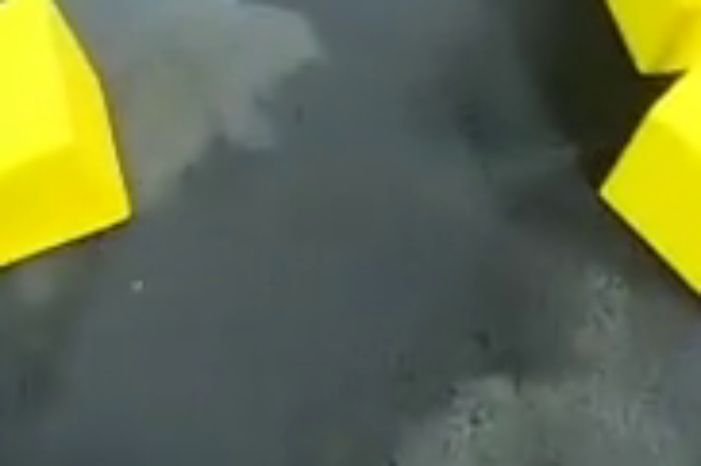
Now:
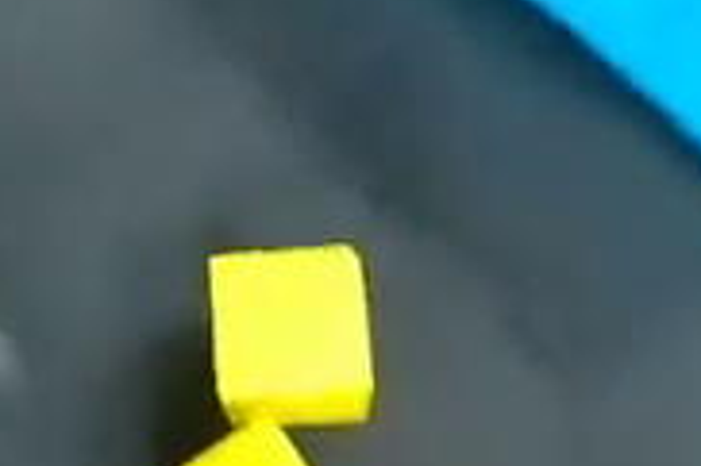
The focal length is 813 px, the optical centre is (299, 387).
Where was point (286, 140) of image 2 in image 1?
out of view
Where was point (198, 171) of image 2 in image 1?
out of view
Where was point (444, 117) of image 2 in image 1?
out of view
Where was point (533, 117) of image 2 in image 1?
out of view
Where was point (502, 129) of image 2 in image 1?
out of view
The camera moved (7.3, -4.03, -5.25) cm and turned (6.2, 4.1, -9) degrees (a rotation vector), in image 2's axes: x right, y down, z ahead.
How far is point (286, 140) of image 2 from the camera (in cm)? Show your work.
Match in image 1: out of view, so can't triangulate
Estimated depth ≈ 21.2 cm
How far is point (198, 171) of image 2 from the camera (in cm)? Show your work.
Match in image 1: out of view, so can't triangulate
Estimated depth ≈ 20.9 cm
